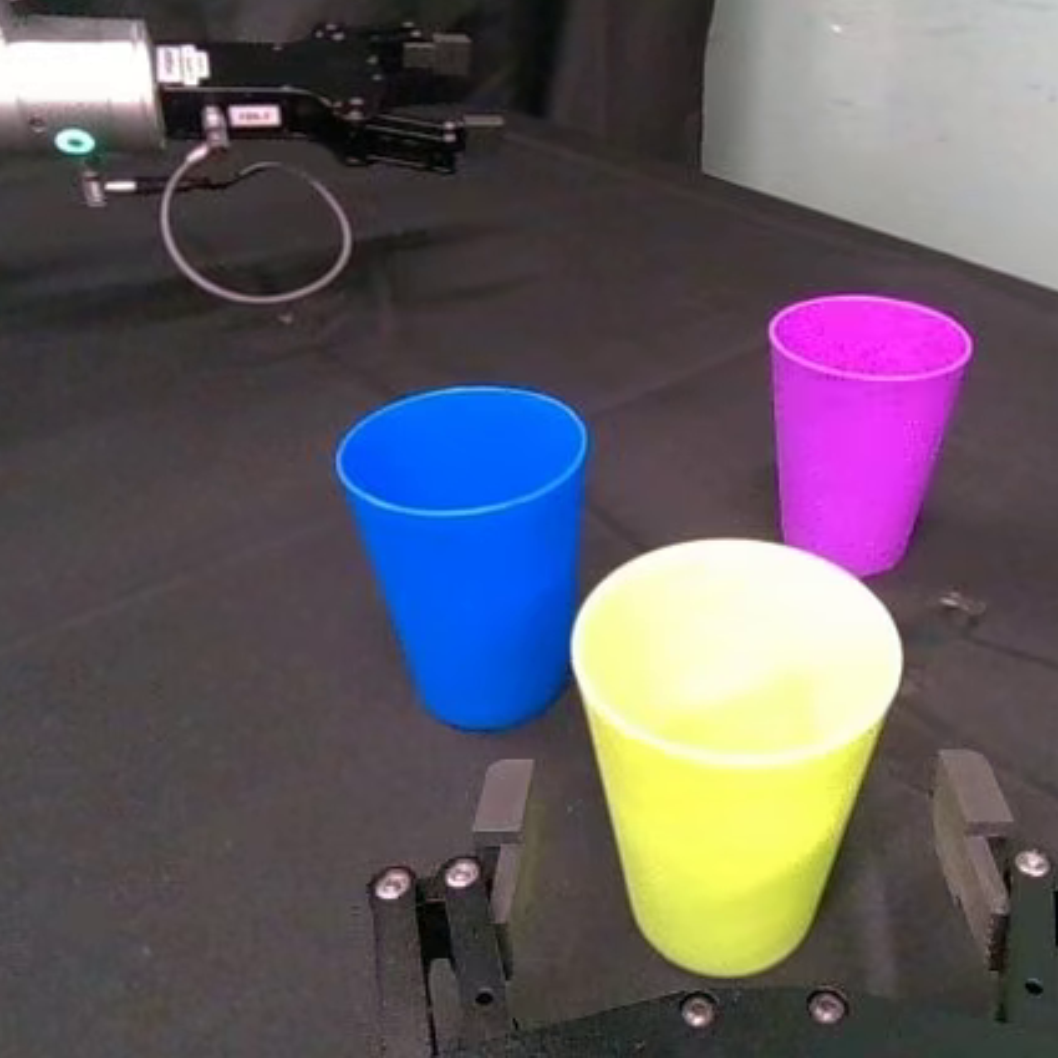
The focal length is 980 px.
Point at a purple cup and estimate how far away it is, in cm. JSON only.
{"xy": [855, 496], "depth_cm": 31.2}
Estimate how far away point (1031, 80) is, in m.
0.799
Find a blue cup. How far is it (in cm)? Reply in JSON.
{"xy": [461, 474], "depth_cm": 28.7}
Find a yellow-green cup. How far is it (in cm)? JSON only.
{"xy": [740, 660], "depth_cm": 22.1}
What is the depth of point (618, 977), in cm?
21.7
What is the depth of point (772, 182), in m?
1.070
